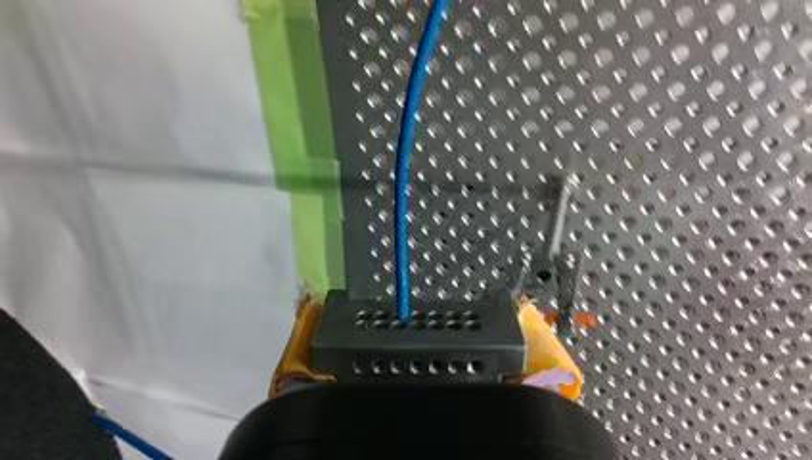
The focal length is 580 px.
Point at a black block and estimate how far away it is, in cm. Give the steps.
Position in the image: (418, 332)
Edge pixels: (315, 336), (521, 336)
Apparent size = 521 - 315 = 206 px
Real size ~ 4.0 cm
Distance = focal length * real size / apparent size = 580 * 4.0 / 206 = 11.3 cm
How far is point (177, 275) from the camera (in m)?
0.502
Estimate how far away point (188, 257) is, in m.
0.488
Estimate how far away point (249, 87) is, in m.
0.399
